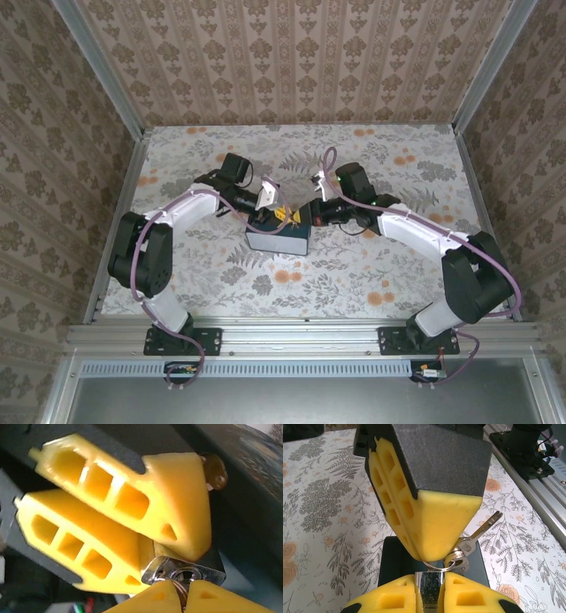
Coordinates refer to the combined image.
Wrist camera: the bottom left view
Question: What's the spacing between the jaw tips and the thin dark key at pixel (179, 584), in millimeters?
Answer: 9 mm

